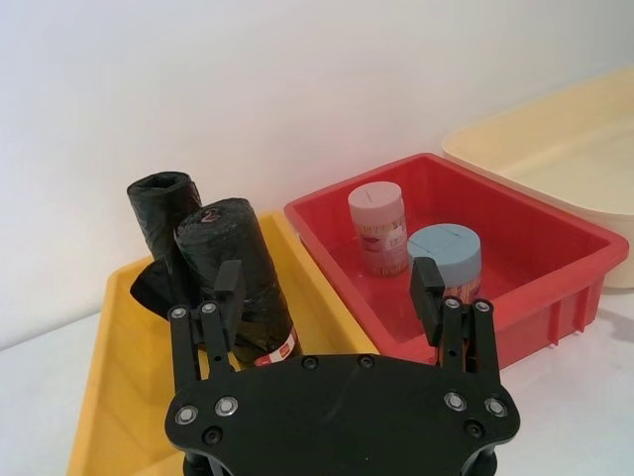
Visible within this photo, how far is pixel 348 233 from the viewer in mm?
456

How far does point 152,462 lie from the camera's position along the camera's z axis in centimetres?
27.8

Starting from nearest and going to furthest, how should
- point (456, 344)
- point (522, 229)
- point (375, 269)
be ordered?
point (456, 344)
point (522, 229)
point (375, 269)

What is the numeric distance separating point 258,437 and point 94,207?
39.7 cm

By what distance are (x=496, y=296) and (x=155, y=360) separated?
31.4 centimetres

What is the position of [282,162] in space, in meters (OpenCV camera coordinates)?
(-0.044, -0.085, 0.478)

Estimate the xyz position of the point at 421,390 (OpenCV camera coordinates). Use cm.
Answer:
(2.9, 4.4, 10.9)

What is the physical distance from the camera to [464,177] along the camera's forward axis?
1.266 feet

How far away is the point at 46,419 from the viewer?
0.349 metres

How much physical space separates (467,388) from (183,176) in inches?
9.40

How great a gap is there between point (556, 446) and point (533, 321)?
74mm

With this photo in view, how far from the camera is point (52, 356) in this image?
0.415m

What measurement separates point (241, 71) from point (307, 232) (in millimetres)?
189

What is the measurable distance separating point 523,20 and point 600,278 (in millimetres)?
397

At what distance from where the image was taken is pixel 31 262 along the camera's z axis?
0.411 metres

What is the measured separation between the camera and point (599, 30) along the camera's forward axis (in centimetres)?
55.1

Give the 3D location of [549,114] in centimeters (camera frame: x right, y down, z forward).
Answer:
(31.4, -16.0, 52.7)

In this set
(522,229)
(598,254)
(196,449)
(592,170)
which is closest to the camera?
(196,449)

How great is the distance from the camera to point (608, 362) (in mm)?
268

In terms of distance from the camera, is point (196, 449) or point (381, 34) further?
point (381, 34)

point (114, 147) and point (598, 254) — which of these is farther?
point (114, 147)

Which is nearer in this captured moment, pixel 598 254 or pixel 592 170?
pixel 598 254

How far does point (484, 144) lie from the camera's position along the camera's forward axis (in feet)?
1.669
